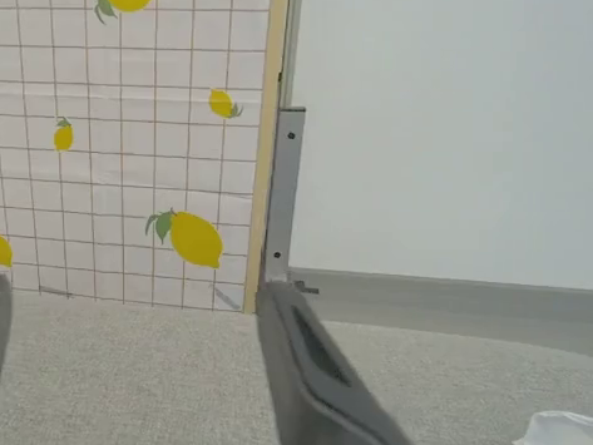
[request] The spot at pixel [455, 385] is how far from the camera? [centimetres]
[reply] about 42 centimetres
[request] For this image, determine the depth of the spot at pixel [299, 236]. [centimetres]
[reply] about 114 centimetres
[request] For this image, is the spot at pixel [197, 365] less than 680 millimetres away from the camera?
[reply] yes
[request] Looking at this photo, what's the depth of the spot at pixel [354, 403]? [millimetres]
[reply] about 85 millimetres
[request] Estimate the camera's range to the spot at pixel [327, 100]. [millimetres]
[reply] about 1043 millimetres
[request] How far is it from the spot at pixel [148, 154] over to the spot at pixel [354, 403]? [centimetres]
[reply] about 85 centimetres
